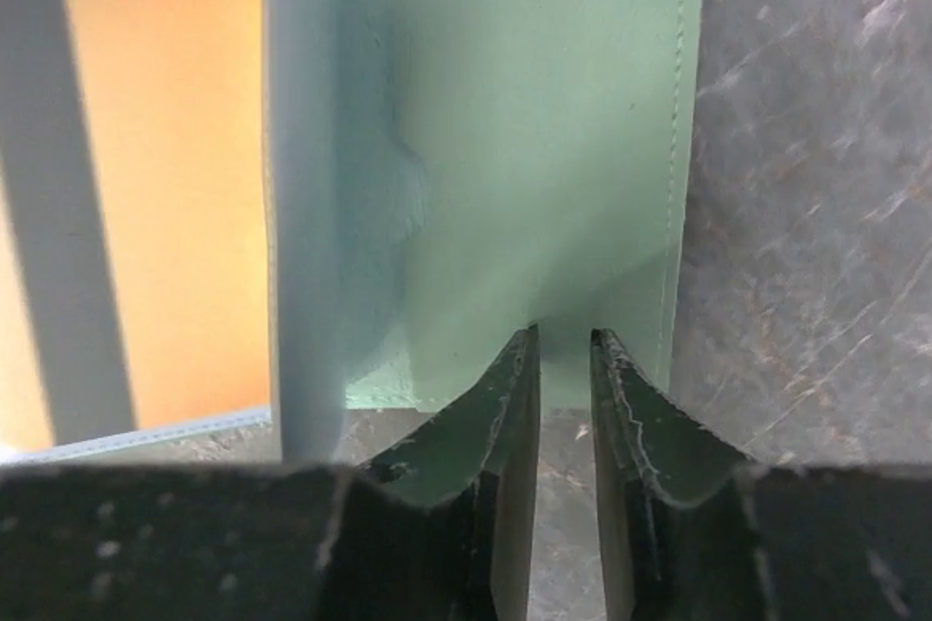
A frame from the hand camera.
Q1. After mirroring the image top-to-bottom, on which side of the gripper, left or right, would the light blue pocket page at (x=298, y=167) sit? Answer in JSON.
A1. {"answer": "left"}

Q2. If you had to nudge the light blue pocket page at (x=298, y=167) out of the gripper's reach, which direction, right or left, in the camera frame would you nudge it? Answer in JSON.
A2. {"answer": "left"}

